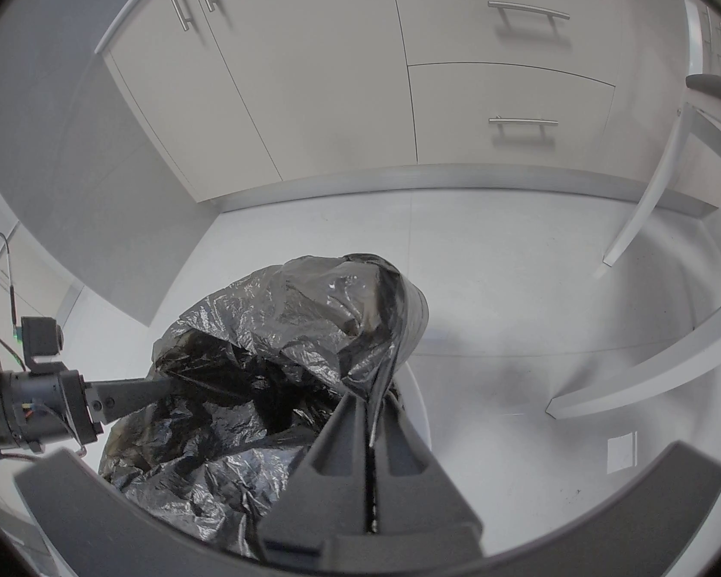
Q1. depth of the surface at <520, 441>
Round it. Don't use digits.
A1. Twenty-four centimetres.

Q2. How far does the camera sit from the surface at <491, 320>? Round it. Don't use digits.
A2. Thirty-five centimetres.

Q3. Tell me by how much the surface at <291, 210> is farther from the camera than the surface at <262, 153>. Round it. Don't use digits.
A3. Seventeen centimetres.

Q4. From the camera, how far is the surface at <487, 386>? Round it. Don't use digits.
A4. Thirty centimetres.

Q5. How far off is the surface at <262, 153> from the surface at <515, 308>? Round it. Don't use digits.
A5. Sixty-nine centimetres.

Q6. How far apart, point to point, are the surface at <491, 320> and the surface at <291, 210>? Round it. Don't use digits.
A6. Sixty-four centimetres.

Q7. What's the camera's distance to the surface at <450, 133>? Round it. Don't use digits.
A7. Thirty-nine centimetres.

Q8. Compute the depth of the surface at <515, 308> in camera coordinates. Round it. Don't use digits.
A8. Thirty-five centimetres.

